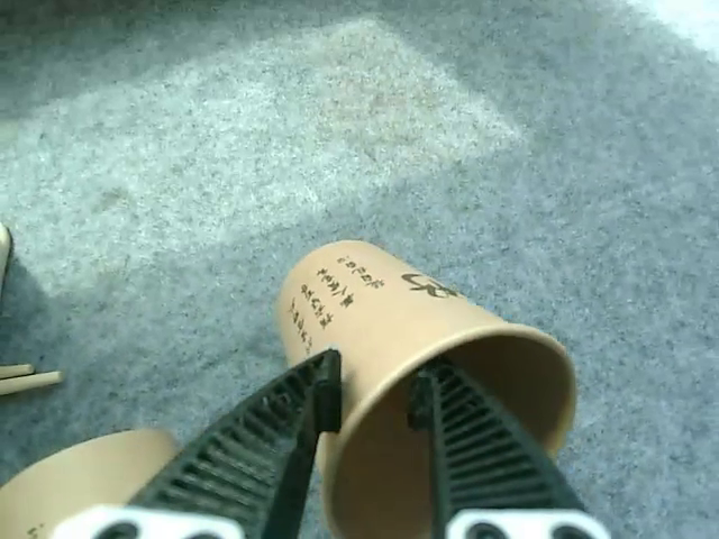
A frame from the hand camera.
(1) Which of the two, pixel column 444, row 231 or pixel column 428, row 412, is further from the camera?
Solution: pixel column 444, row 231
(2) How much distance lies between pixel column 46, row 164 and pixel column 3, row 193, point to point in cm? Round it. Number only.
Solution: 2
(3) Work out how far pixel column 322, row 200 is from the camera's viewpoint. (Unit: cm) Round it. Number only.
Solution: 25
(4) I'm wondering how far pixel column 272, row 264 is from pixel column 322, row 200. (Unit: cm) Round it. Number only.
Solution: 4
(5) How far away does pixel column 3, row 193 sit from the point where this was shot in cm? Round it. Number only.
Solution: 23
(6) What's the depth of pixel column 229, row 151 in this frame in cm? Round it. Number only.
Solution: 25
